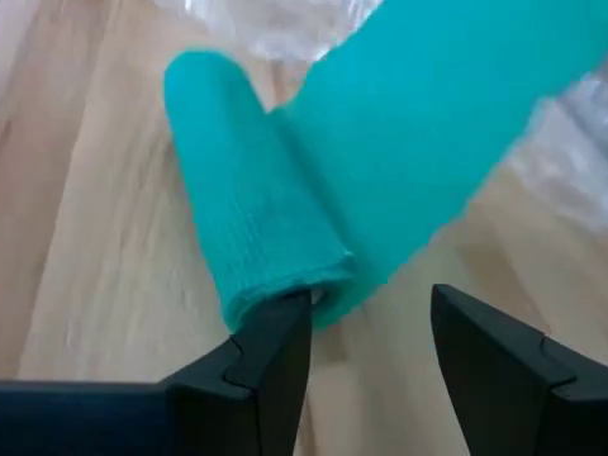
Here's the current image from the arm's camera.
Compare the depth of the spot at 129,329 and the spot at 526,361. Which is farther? The spot at 129,329.
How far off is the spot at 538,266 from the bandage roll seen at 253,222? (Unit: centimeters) Around 15.0 centimeters.
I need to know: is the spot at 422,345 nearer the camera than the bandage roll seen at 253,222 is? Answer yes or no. No.
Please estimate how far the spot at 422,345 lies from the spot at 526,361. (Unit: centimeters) Around 8.5 centimeters.
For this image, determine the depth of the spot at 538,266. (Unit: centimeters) Around 19.1 centimeters.
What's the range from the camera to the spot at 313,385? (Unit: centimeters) Around 12.4 centimeters.
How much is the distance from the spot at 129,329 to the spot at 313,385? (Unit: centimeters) Around 5.6 centimeters.
